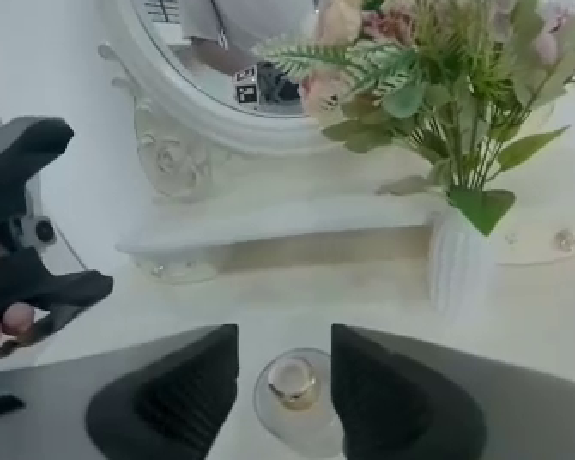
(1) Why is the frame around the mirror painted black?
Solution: The mirror's frame is actually white, not black.
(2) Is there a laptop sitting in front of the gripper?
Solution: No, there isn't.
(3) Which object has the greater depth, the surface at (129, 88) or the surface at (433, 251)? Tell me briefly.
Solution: The surface at (129, 88) lies farther out.
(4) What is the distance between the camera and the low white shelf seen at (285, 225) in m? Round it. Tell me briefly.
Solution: Approximately 0.31 m.
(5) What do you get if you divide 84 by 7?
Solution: 12
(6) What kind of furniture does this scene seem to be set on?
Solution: A white dressing table
